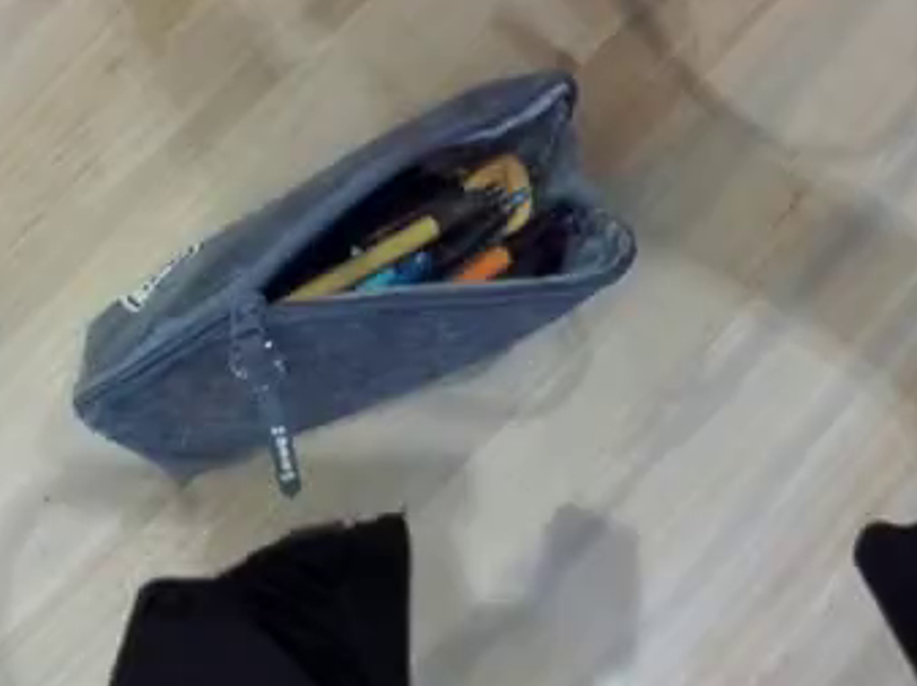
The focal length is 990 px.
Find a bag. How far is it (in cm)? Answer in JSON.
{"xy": [223, 367], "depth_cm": 36.3}
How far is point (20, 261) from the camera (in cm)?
42.9
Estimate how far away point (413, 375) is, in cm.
43.1
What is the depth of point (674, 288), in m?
0.469
